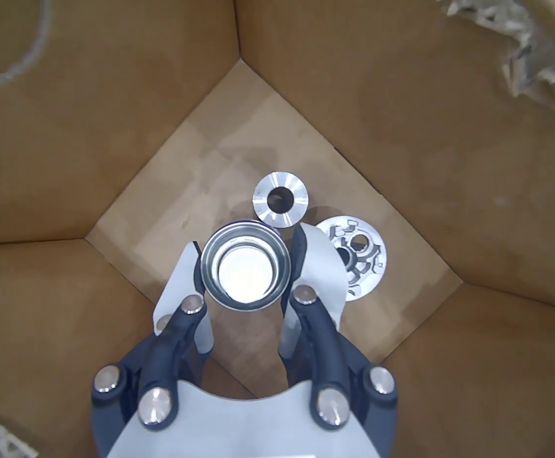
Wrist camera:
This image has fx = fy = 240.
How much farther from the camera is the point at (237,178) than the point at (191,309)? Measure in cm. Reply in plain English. My estimate is 13.2 cm.
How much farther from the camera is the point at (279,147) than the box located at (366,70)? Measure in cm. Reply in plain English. My estimate is 9.0 cm.
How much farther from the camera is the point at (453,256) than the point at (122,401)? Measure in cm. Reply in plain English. My estimate is 15.4 cm.
